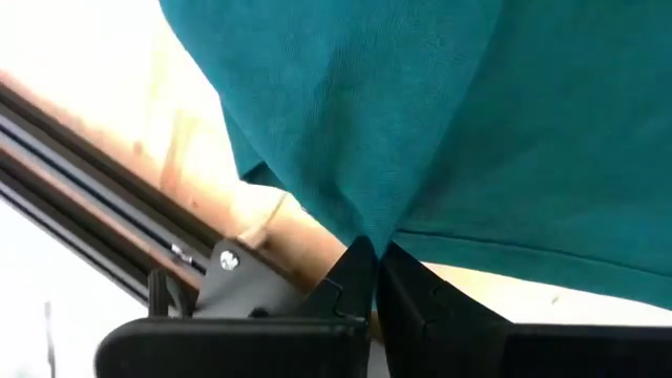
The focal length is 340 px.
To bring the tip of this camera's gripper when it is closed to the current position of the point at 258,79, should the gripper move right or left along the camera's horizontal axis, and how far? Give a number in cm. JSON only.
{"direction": "left", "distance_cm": 4.1}

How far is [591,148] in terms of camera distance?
11.1 centimetres

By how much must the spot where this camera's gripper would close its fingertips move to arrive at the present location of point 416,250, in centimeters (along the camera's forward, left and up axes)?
(3.1, -2.2, -0.5)

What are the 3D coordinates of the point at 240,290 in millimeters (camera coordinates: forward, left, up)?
(171, 49, -49)

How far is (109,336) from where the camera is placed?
0.117 feet

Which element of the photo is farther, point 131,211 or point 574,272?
point 131,211

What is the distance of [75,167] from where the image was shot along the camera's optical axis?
0.197 meters

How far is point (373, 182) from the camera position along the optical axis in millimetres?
124

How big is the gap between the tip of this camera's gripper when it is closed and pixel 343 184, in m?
0.031

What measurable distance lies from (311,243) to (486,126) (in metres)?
0.100

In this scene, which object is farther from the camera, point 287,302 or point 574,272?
point 287,302

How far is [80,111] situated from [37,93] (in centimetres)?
3.6

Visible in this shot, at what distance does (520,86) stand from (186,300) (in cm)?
19.5

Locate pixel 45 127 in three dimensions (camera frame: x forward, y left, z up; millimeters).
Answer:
(208, 181, 40)

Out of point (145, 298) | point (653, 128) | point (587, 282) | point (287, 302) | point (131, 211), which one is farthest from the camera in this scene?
point (145, 298)

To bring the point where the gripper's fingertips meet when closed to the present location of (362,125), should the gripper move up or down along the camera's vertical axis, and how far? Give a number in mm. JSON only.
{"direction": "up", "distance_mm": 43}

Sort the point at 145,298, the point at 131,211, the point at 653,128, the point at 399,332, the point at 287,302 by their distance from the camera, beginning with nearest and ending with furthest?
the point at 399,332 < the point at 653,128 < the point at 287,302 < the point at 131,211 < the point at 145,298

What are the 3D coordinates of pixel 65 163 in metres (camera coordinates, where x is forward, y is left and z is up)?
(0.199, 0.162, 0.017)

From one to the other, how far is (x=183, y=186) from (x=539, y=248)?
7.04 inches

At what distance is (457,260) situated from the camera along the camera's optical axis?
0.139m

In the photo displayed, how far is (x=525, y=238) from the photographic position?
0.130 meters

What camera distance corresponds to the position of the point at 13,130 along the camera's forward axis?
206 mm

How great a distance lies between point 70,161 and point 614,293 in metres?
0.278

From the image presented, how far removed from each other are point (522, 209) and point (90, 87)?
228 millimetres

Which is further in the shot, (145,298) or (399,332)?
(145,298)

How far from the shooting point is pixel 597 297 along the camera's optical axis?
133 millimetres

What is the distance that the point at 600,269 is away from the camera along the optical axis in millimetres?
126
